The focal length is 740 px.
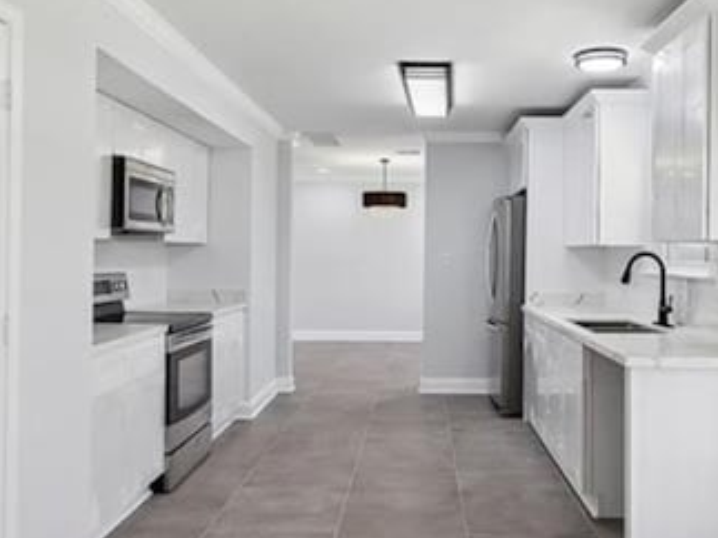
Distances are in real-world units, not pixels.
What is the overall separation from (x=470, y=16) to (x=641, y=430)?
2.01 metres

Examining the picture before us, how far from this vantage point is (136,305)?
5405mm

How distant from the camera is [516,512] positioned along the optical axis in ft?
12.4

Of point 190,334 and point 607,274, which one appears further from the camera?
point 607,274

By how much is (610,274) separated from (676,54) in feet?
8.26

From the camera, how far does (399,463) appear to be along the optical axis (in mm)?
4720

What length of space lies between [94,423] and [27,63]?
62.0 inches

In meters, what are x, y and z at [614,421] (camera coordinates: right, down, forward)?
(1.31, 0.78, 3.70)

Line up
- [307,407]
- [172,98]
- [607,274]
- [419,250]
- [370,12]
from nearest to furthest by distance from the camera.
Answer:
1. [370,12]
2. [172,98]
3. [607,274]
4. [307,407]
5. [419,250]

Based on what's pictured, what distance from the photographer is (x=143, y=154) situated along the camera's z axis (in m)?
4.68

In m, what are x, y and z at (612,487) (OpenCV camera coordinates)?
(1.29, 1.11, 3.68)

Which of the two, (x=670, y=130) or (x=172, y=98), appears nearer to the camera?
(x=670, y=130)

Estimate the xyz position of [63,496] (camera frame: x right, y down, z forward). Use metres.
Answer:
(-1.10, 0.85, 2.90)

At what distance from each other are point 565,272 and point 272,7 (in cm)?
328

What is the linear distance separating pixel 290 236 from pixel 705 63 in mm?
4793

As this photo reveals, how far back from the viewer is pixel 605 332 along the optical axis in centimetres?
405

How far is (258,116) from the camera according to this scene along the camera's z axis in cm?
608

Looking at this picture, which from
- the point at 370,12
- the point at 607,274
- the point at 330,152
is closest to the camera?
the point at 370,12

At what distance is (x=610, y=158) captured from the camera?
15.1ft

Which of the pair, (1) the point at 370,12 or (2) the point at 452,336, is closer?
(1) the point at 370,12

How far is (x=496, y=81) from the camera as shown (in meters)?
4.72

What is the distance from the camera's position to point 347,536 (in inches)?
138

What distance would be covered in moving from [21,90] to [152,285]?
3318mm
